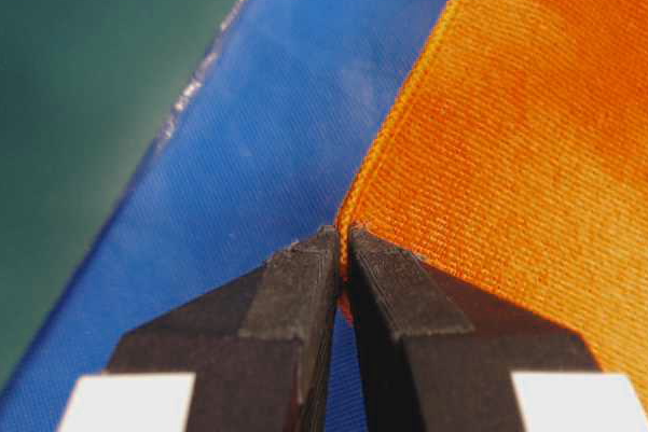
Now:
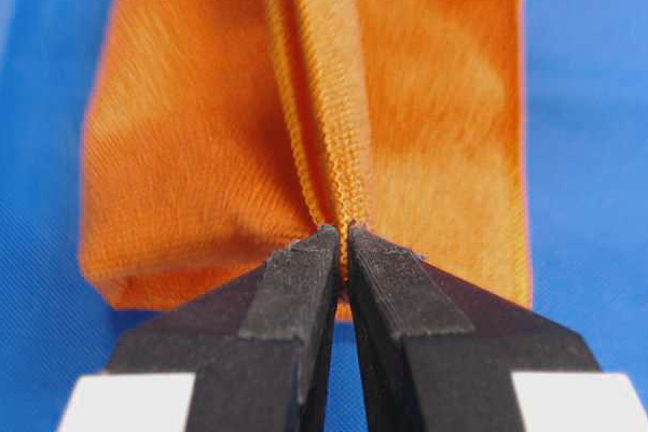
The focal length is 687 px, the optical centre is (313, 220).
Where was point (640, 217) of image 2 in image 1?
out of view
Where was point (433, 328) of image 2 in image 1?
on the gripper
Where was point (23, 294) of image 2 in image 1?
out of view
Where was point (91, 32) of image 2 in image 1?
out of view
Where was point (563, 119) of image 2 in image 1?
out of view
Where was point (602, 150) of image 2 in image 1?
out of view
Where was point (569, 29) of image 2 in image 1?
out of view
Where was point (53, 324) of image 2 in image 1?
out of view
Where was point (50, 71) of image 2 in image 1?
out of view
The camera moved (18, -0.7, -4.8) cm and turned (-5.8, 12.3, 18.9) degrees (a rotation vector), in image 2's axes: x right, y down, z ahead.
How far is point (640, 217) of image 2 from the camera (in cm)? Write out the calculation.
Same point in image 1: out of view, so can't triangulate
Depth by eye ≈ 23.7 cm
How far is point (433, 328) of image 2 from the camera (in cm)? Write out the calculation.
Same point in image 1: it moves with the camera, so can't triangulate
Depth by eye ≈ 8.4 cm
